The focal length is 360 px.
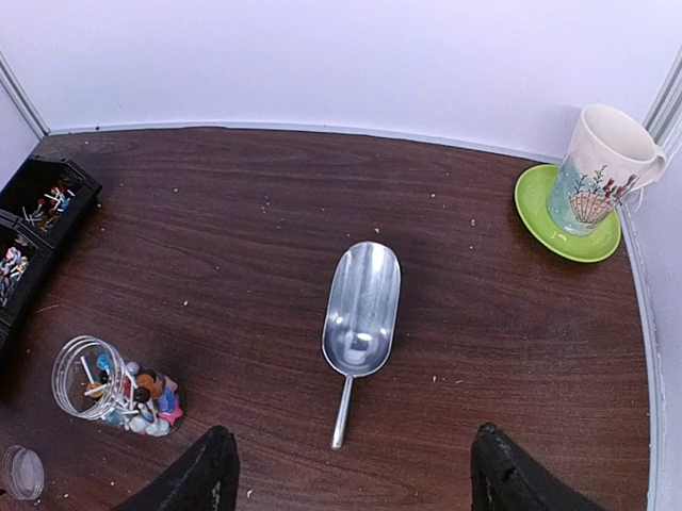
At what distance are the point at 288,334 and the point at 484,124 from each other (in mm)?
372

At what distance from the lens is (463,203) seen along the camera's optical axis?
0.416 meters

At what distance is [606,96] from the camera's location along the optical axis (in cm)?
35.5

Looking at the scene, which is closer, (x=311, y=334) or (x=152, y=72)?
(x=311, y=334)

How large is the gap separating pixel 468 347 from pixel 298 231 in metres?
0.220

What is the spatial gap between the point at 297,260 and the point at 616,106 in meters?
0.459

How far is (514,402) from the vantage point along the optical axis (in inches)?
11.40

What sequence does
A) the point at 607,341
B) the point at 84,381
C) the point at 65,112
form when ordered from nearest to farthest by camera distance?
1. the point at 84,381
2. the point at 607,341
3. the point at 65,112

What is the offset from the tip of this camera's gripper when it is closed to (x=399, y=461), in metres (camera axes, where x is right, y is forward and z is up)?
(0.043, 0.179, -0.123)

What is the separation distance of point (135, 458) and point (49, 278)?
0.293 metres

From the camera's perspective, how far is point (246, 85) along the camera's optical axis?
18.73 inches

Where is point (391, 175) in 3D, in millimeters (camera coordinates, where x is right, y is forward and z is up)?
(57, 446, 98)

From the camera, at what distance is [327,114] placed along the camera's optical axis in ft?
1.627

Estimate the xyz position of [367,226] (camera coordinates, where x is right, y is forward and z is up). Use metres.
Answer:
(0.023, 0.404, 0.030)

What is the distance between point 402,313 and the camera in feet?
1.137

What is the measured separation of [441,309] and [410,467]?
6.10 inches

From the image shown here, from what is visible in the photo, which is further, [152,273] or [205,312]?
[152,273]

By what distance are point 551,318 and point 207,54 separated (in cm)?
55.2

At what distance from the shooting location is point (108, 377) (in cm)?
24.2

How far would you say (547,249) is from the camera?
1.231 ft

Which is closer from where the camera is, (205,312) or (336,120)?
(205,312)

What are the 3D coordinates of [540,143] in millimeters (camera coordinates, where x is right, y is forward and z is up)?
(278, 450, 158)

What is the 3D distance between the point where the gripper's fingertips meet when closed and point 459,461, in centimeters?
23.6

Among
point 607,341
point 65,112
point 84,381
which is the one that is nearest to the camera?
point 84,381

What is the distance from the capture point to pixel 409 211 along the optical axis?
413mm

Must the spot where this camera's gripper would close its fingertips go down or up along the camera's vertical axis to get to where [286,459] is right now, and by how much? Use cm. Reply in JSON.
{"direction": "down", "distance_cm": 12.4}

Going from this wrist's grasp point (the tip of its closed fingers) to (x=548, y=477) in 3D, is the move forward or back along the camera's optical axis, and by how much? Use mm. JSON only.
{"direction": "back", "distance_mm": 33}
